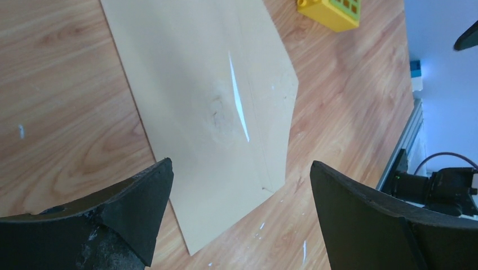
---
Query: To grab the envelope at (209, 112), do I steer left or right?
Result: left
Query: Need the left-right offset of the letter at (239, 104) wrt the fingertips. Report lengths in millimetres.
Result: 3 millimetres left or so.
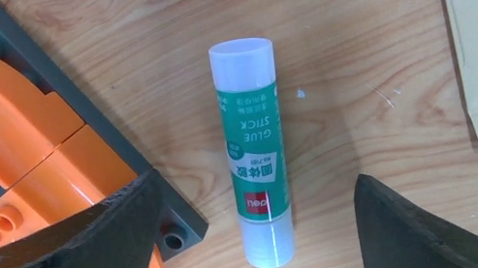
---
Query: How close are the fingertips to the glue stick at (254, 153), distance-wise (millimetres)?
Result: About 18 millimetres from the glue stick at (254, 153).
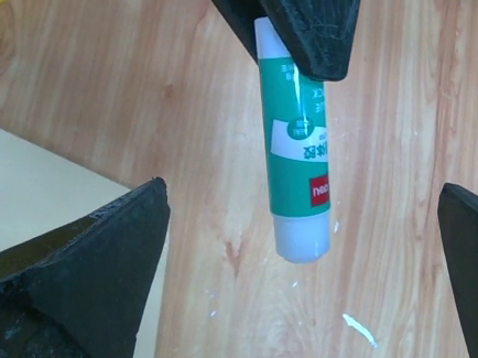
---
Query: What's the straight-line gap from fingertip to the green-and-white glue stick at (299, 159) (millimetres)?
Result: It measures 16 millimetres.
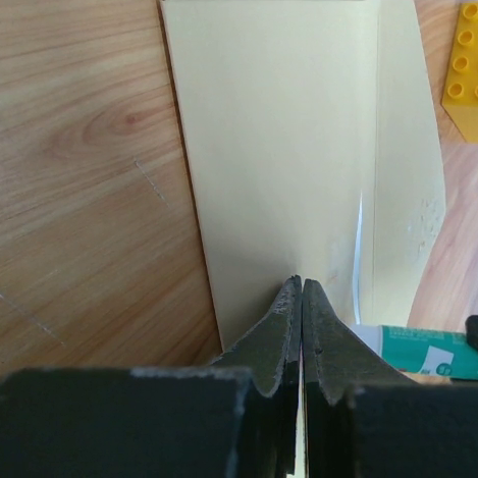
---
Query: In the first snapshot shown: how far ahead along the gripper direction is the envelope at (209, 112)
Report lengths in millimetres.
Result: 66 millimetres forward.
